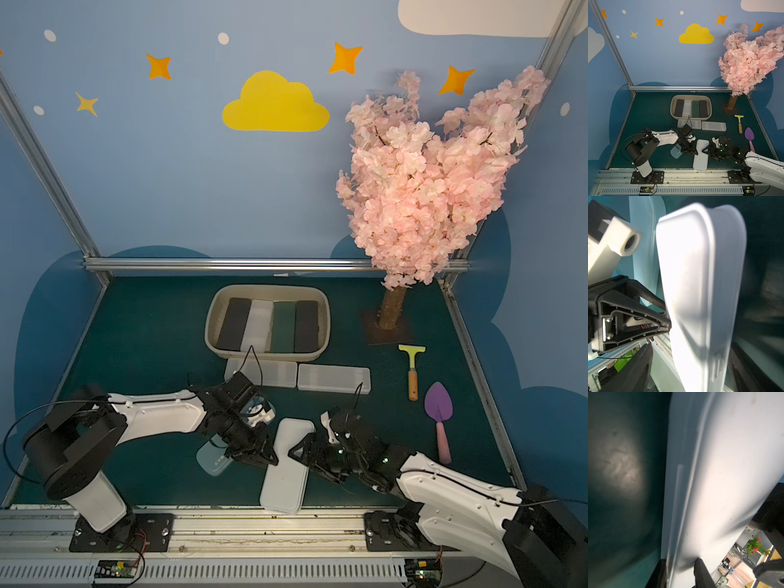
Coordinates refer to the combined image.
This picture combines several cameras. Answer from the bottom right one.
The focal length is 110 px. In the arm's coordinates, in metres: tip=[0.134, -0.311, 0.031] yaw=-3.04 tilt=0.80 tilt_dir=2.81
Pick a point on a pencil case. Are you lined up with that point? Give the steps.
Pencil case: pixel (731, 476)
Spot straight below the gripper: (683, 555)
Offset right in the picture ≈ 0.025 m
Offset up in the picture ≈ 0.070 m
Picture right, in the arm's axes = (cos(yaw), sin(yaw)) = (cos(-3.04), sin(-3.04)) = (-0.995, -0.101)
Picture up, in the arm's axes = (-sin(yaw), cos(yaw)) = (0.101, -0.995)
Move = offset right × picture right + offset up × picture up = 0.025 × (-0.995, -0.101) + 0.070 × (0.101, -0.995) = (-0.018, -0.072) m
Target = tip + move = (0.134, -0.311) + (-0.018, -0.072) = (0.116, -0.383) m
Length of the move = √((-0.018)² + (-0.072)²) = 0.074 m
Lined up (within 0.02 m)? 0.074 ≥ 0.02, so no
